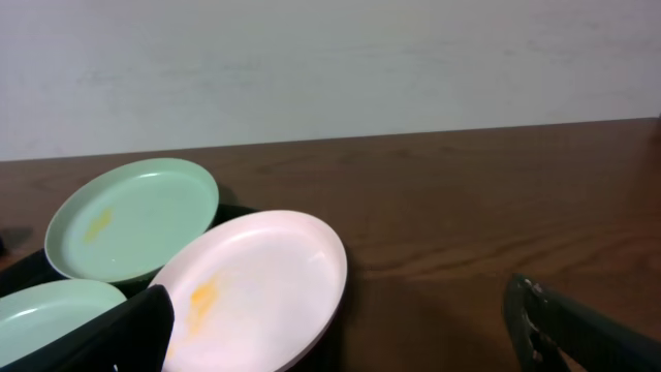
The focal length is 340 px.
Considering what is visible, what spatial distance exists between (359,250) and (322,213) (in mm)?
83

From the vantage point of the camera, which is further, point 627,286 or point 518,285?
point 627,286

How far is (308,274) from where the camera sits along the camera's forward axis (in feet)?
0.999

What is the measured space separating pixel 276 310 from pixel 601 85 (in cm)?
62.9

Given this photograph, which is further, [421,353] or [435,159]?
[435,159]

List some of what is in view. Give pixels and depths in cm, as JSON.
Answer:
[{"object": "white plate", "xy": [258, 289], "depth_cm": 30.5}]

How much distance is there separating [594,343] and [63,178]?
713 mm

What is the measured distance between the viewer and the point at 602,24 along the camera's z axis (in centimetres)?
50.4

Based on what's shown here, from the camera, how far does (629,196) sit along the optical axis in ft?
1.303

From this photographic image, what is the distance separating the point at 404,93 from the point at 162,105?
1.363ft

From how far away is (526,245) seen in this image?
0.343 meters

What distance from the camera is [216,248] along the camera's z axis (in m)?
0.337

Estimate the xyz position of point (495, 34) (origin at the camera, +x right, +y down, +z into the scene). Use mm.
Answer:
(259, -232, 513)

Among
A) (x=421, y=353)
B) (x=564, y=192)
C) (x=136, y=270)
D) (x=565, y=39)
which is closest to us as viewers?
(x=421, y=353)

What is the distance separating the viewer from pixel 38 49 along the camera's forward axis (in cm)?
53.0

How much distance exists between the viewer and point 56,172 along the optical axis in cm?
59.0

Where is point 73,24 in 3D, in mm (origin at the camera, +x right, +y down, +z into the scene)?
(-390, -246, 510)

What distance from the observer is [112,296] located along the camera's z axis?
0.298 metres
